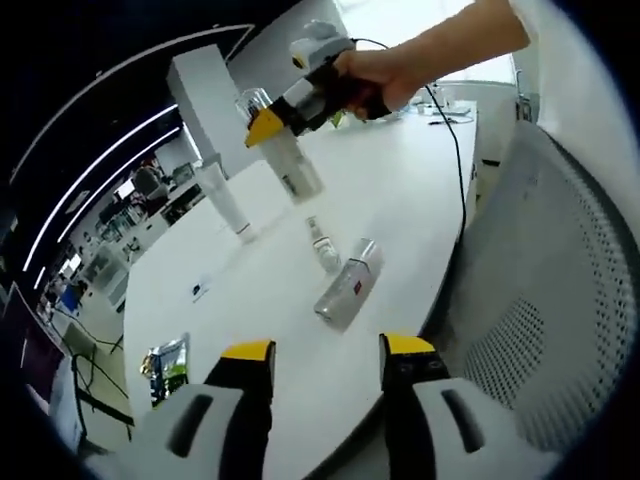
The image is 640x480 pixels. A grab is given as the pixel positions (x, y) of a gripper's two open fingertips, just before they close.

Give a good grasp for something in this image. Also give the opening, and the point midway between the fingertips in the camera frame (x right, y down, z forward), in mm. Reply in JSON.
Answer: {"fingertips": [[335, 272], [384, 287]], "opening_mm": 74, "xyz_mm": [45, 50, 266]}

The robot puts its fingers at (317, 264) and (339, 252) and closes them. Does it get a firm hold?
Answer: Yes

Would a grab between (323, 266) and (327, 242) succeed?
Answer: No

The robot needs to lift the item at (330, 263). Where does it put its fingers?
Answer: [[311, 261], [340, 246]]

